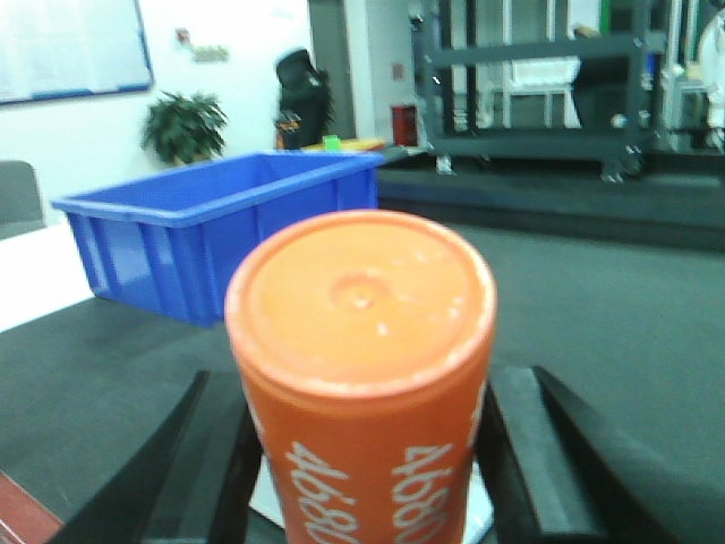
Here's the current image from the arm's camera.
> At what distance from the camera does the surface at (596, 481) appear?
8.0 cm
> At what distance from the camera does the surface at (363, 311) appear?
9.3 cm
> At what distance from the camera does the surface at (656, 368) appear?
61.5 cm
